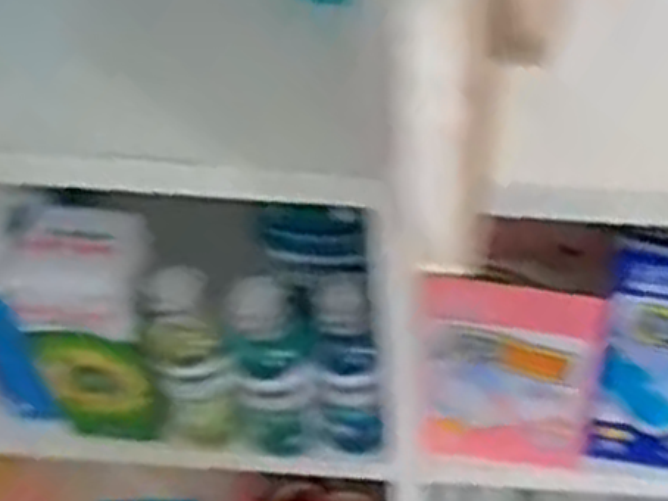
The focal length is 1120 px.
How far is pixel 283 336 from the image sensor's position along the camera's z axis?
0.570 metres

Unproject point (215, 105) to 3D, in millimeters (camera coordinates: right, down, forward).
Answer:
(-83, -104, 858)

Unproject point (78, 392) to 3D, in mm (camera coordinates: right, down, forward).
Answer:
(-134, 77, 621)

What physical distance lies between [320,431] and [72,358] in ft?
0.442

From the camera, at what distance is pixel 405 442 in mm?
608

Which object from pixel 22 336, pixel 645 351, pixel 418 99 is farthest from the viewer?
pixel 22 336

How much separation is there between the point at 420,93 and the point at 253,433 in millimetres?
306

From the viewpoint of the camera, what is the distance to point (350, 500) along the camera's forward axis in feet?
2.469

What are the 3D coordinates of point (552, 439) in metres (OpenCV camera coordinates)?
(0.117, 0.102, 0.591)

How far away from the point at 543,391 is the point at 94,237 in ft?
0.777

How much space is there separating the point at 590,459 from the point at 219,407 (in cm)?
20.5

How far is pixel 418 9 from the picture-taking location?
0.363 metres

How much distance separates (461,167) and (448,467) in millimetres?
265

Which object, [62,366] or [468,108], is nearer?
[468,108]

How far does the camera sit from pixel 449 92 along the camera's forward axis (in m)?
0.373

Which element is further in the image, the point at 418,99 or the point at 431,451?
the point at 431,451

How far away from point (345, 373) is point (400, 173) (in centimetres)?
19.7

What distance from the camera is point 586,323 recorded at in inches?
21.09

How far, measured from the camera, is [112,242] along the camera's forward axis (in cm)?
58.1

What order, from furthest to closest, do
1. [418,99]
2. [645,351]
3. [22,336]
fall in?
[22,336] > [645,351] > [418,99]

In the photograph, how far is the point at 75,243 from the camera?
58.4 centimetres

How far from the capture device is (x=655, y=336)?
1.759 ft

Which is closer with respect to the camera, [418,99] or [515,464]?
[418,99]
